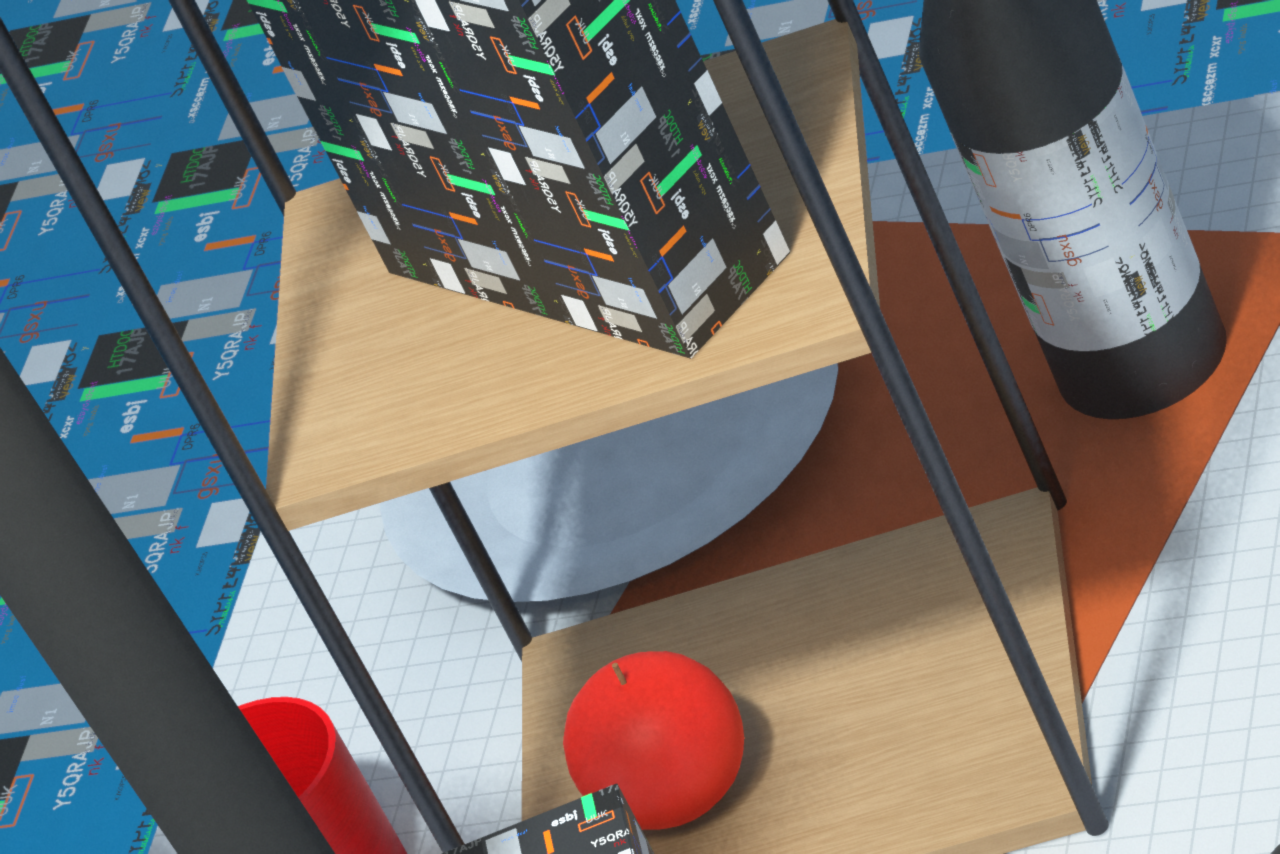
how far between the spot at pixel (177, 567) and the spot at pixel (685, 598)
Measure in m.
Around 1.38 meters.
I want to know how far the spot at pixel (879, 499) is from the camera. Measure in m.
Close to 2.12 meters.
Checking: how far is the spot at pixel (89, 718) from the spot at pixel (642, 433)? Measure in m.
Just about 0.70 meters.
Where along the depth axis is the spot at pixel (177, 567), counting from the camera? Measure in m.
It's about 3.44 meters away.
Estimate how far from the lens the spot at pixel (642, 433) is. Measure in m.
I'd say 2.21 meters.
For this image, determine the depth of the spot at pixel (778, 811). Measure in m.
It's roughly 1.98 meters from the lens.
